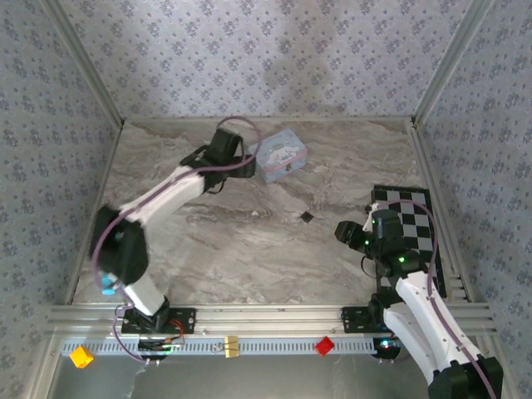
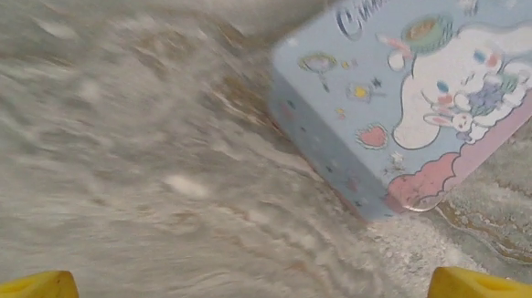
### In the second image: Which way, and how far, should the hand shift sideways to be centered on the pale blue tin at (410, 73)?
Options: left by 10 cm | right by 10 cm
right by 10 cm

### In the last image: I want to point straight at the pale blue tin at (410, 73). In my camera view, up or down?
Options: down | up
up

